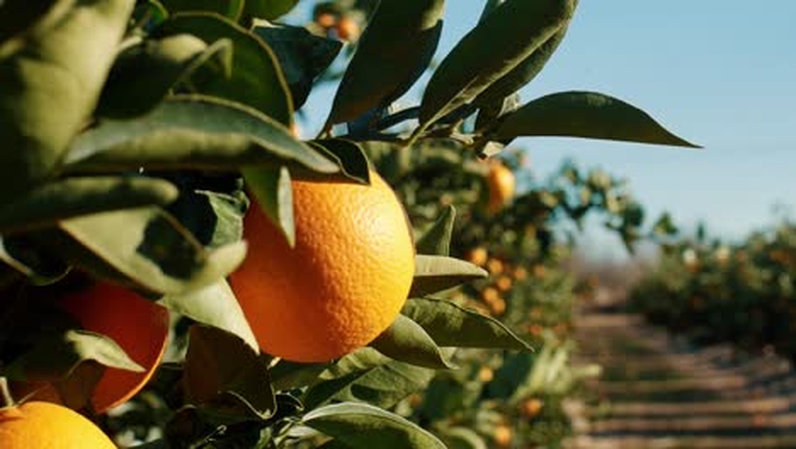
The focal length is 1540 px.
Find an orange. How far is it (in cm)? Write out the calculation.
Pixel: (327, 271)
Edge pixels: (261, 347), (395, 196)
Span in pixels = sqrt((395 - 261)^2 + (347 - 196)^2) = 202 px
True span: about 8.0 cm
Depth = focal length * true span / span in pixels = 1540 * 8.0 / 202 = 61.0 cm
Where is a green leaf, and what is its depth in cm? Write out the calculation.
Pixel: (191, 140)
Edge pixels: (75, 140), (334, 164)
Span in pixels = sqrt((334 - 75)^2 + (164 - 140)^2) = 260 px
True span: about 8.2 cm
Depth = focal length * true span / span in pixels = 1540 * 8.2 / 260 = 48.6 cm
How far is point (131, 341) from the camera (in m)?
0.62
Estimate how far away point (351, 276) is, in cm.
60.4
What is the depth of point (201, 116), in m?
0.49
